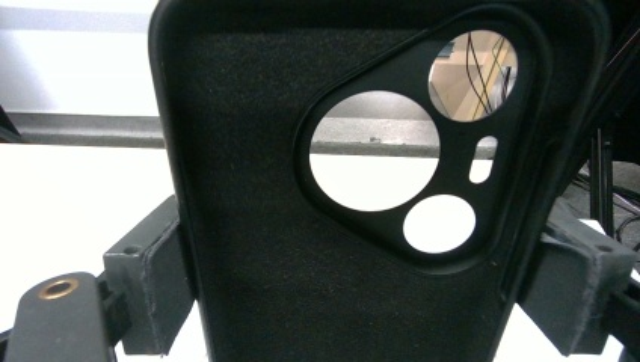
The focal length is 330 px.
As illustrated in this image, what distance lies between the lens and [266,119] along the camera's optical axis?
2.45 inches

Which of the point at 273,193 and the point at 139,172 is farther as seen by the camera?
the point at 139,172

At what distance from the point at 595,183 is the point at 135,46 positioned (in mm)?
1627

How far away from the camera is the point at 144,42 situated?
1197mm

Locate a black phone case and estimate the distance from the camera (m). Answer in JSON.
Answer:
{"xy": [289, 264], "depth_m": 0.075}

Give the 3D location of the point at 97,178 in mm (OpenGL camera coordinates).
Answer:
(-201, 2, -296)

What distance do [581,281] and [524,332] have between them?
15.3cm

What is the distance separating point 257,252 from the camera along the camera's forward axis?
0.243ft

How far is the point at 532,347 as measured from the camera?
0.584 feet

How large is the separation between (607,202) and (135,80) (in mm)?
1704

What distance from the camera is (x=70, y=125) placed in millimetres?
1429

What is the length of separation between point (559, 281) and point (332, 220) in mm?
49

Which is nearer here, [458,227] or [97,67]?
[458,227]

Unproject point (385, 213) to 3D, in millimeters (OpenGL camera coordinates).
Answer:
(15, -7, -74)

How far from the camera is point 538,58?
2.26 inches

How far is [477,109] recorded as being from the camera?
4.409ft

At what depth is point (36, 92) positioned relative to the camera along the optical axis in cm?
134.6

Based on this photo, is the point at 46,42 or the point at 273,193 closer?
the point at 273,193
